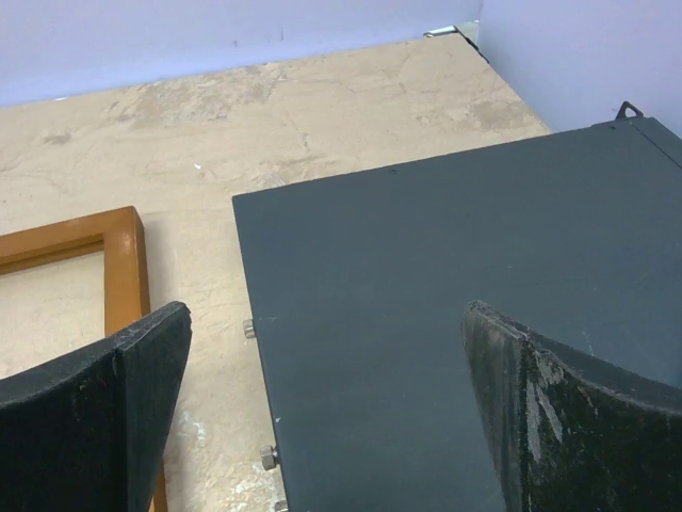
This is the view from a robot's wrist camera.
Measured from the camera, the spot at 305,277 is 23.8cm away.
Measured from the camera, the closer of the spot at 260,188 and the black slab at 323,341 is the black slab at 323,341.
The depth of the spot at 407,123 is 39.2cm.
In camera coordinates, the spot at 272,224 has a depth of 26.3cm.
